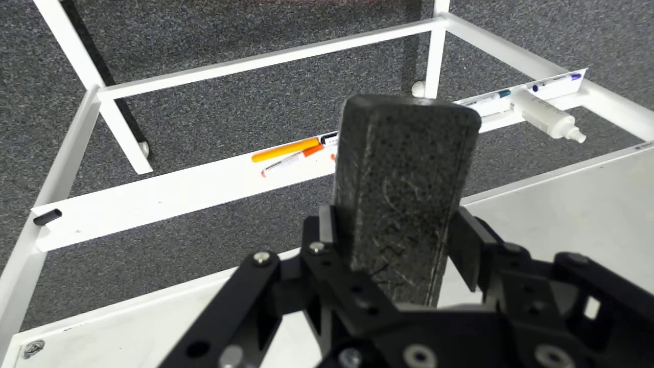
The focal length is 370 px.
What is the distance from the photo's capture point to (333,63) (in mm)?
1436

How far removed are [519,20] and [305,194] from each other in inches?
50.48

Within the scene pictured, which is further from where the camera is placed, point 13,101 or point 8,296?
point 13,101

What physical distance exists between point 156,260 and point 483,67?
6.178 ft

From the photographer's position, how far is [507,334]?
0.09 metres

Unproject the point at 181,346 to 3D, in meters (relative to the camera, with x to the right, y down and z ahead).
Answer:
(-0.033, 0.036, 0.083)

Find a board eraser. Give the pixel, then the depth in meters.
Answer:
(409, 169), 0.145 meters

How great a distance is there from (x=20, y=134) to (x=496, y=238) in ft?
5.24

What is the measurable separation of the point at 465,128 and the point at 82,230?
766 millimetres

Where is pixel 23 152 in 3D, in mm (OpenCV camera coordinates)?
(-1075, -116, 1312)

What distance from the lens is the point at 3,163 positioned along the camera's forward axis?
4.331 feet

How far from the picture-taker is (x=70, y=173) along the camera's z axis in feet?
2.71

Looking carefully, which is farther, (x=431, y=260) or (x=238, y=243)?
(x=238, y=243)

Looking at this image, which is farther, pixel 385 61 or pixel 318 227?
pixel 385 61

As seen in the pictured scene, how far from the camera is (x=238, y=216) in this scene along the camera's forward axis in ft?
6.03

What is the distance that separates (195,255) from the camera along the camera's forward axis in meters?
1.96

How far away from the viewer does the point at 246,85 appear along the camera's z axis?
1350 millimetres

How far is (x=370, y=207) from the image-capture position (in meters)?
0.15
